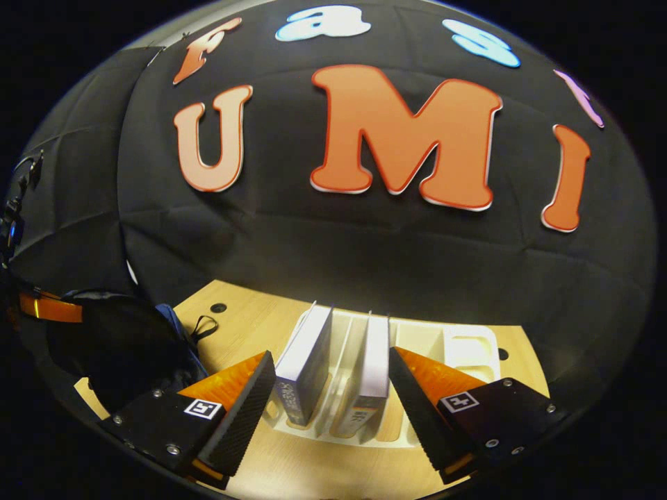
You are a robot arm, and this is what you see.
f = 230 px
In this picture, how far from the camera is the white bookshelf at 468,347?
=> Approx. 27.4 centimeters
distance from camera to point 284,244?
=> Approx. 54.5 centimeters
depth check: point 284,265 beyond point 488,246?
=> Yep
please estimate depth for point 316,168
=> Approx. 41.2 centimeters
How far back from the lens is point 181,398?
=> Approx. 6.0 centimeters
How far does the camera sit from point 394,284?
=> Approx. 52.0 centimeters
The white bookshelf at 468,347 is how far from point 488,246?
=> Approx. 24.2 centimeters
